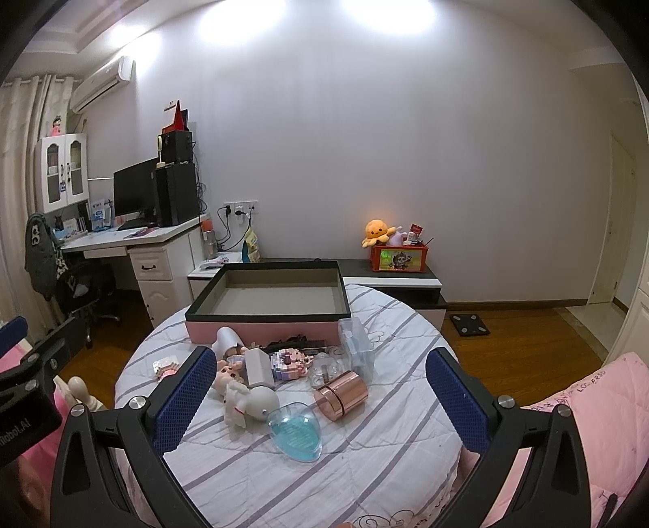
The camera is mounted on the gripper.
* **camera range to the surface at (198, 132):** 135 centimeters.
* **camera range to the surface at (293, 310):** 50 centimeters.
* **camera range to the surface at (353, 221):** 155 centimeters.
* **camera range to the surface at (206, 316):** 38 centimeters.
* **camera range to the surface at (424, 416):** 26 centimeters.
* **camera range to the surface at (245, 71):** 117 centimeters.
